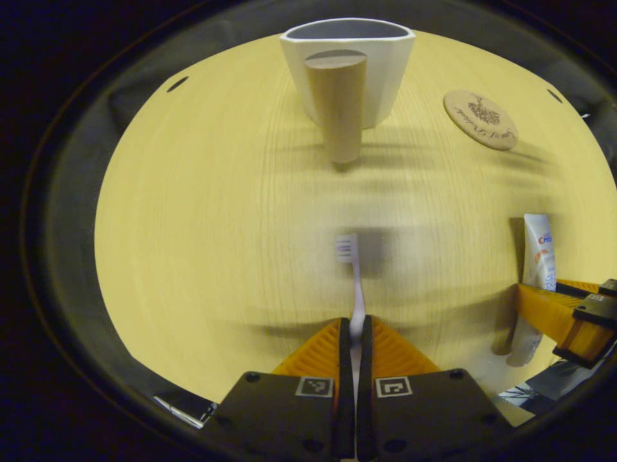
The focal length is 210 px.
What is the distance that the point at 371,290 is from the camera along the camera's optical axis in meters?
0.135

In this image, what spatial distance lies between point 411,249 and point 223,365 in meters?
0.221

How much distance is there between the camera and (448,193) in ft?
0.418

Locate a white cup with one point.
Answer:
(353,61)

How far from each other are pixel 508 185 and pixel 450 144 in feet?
0.232

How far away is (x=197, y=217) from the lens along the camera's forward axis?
17.1cm

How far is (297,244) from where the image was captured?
14.9cm

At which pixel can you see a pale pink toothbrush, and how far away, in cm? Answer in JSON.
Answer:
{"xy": [358, 301], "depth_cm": 13.5}

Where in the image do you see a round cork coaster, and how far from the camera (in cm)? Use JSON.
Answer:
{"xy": [480, 120], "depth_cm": 11.9}

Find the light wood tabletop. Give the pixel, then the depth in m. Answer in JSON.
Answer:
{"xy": [209, 212], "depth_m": 0.168}

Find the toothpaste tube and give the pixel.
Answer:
[536,256]

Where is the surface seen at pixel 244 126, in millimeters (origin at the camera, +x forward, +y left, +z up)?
(169, 67, 113)

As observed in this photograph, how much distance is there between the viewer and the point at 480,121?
0.119 metres

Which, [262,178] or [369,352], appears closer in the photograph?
[369,352]

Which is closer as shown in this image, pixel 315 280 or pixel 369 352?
pixel 369 352

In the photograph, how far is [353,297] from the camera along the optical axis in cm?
13.7

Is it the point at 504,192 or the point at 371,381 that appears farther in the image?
the point at 504,192

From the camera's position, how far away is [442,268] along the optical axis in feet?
0.409

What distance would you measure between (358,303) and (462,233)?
0.099 metres

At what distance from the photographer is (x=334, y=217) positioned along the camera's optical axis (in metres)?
0.145

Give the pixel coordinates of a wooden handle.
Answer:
(337,106)

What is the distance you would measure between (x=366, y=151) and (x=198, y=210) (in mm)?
156

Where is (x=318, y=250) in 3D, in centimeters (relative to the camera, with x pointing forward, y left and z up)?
(14.6, -0.7, -1.6)
